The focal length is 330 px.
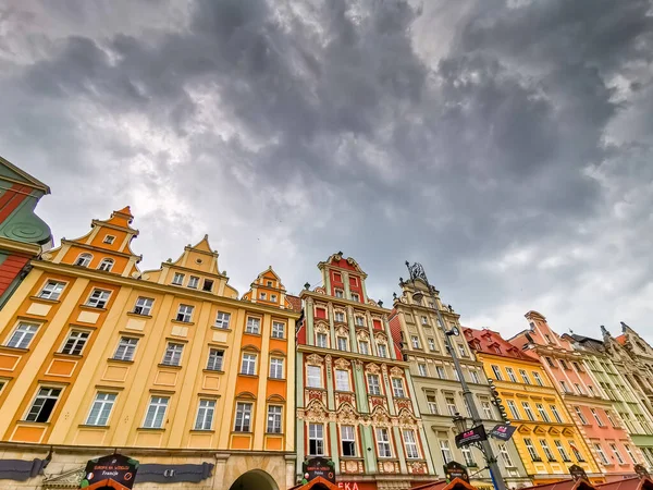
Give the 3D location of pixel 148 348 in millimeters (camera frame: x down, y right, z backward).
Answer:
(6381, -10925, -20328)

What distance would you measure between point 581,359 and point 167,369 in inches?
1824

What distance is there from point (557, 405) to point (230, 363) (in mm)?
32894

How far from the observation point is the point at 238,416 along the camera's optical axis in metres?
20.1

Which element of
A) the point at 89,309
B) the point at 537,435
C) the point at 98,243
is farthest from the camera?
the point at 537,435

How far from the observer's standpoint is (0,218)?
22234 millimetres

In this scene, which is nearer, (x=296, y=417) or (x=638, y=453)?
(x=296, y=417)

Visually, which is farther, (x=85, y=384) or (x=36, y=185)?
(x=36, y=185)

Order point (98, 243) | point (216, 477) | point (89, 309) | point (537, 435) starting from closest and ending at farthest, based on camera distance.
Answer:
point (216, 477)
point (89, 309)
point (98, 243)
point (537, 435)

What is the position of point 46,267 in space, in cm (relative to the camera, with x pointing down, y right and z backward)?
(140, -1764, -2084)

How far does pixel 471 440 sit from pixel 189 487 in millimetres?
13704

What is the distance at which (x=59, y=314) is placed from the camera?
64.1 ft

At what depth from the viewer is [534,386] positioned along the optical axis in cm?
3366

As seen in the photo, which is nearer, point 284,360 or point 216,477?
point 216,477

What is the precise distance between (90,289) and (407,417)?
23.7m

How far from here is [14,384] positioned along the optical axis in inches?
644

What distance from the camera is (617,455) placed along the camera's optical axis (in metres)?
32.0

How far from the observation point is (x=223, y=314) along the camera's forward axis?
80.9ft

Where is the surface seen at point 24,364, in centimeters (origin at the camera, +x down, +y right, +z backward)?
(614, -1556, -1706)

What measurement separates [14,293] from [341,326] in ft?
71.2

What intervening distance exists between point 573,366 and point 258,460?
39337 millimetres

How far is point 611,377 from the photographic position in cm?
4228

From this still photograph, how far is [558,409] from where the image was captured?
1298 inches
